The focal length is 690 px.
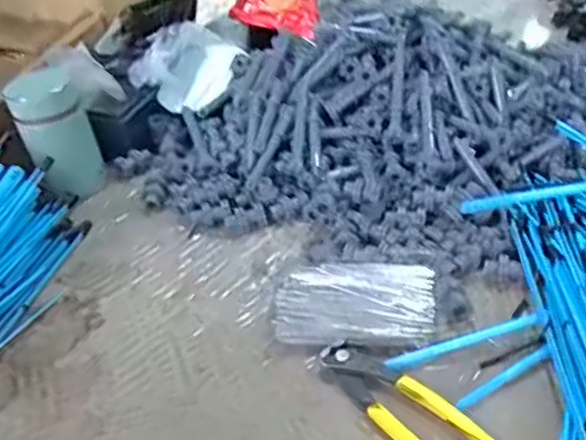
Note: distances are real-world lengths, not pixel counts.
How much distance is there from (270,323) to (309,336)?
3.8 cm

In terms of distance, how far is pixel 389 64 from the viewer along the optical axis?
0.686 metres

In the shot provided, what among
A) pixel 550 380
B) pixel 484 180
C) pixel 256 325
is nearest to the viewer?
pixel 550 380

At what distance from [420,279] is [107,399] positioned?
263 millimetres

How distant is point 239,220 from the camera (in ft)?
2.175

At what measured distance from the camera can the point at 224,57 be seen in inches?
31.48

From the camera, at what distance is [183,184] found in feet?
2.290

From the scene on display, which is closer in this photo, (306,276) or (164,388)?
(164,388)

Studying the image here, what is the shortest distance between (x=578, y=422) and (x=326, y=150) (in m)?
0.360

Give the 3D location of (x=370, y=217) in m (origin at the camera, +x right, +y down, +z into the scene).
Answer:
(0.072, -0.002, 0.629)

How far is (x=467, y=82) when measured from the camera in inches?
26.42

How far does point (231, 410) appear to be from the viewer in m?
0.495

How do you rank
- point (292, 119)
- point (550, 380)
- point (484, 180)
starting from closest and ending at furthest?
1. point (550, 380)
2. point (484, 180)
3. point (292, 119)

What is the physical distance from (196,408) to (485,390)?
0.214 m

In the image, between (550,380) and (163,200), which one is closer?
(550,380)

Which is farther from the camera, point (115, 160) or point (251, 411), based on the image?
point (115, 160)

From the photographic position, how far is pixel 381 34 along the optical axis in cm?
70.2

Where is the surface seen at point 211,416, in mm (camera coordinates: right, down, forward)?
(-59, 143, 496)

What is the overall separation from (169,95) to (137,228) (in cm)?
17.4

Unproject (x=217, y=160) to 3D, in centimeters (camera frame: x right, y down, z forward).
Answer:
(-7.4, -5.7, 70.1)

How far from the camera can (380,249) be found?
0.589 meters

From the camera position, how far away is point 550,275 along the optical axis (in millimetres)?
516

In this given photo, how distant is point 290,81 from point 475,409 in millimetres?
399
